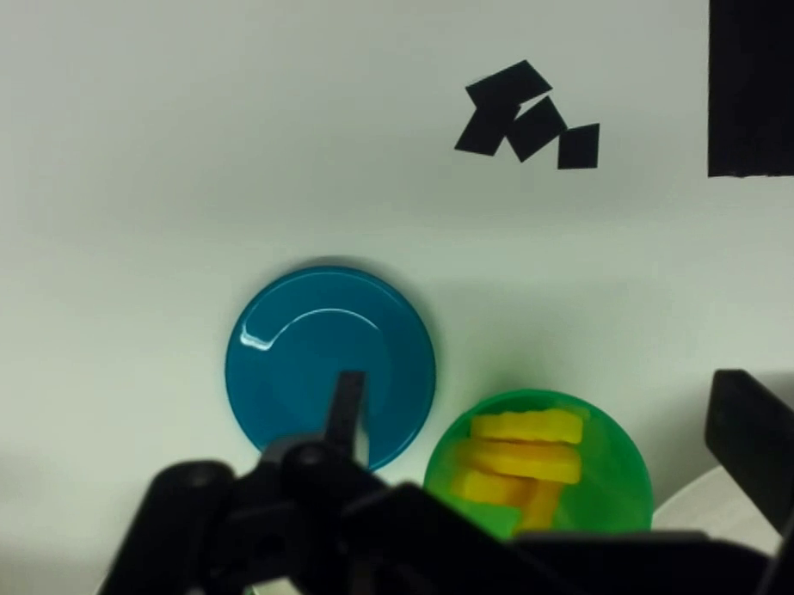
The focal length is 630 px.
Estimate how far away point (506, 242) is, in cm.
28.9
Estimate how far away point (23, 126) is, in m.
0.305
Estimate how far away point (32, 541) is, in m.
0.313
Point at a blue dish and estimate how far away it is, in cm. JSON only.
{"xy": [328, 323], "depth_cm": 29.5}
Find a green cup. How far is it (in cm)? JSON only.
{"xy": [606, 506], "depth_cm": 23.2}
